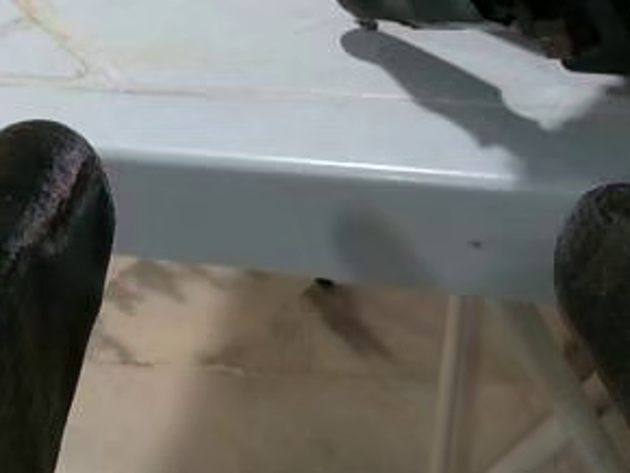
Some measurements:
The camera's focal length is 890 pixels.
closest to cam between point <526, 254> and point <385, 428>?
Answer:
point <526, 254>
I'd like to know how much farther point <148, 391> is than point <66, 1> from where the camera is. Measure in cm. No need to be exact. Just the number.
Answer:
74
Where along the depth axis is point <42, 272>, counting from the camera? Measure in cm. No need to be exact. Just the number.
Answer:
8
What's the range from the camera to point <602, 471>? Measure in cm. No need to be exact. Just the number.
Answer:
65
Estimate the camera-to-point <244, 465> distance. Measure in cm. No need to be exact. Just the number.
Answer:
97
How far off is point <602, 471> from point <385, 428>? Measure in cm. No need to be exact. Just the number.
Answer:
37
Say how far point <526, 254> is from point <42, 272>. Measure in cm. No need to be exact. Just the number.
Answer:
16
